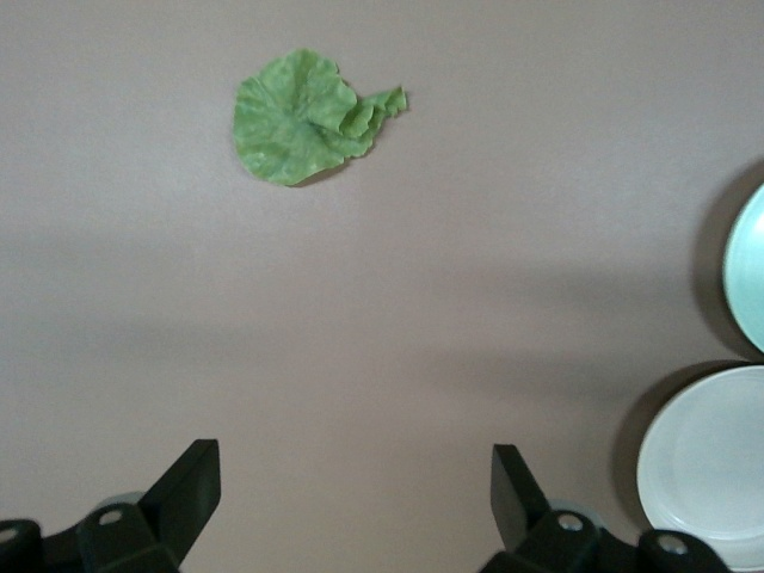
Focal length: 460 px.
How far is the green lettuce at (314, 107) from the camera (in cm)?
38.1
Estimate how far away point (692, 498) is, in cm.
43.3
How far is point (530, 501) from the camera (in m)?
0.115
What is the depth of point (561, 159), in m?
0.400
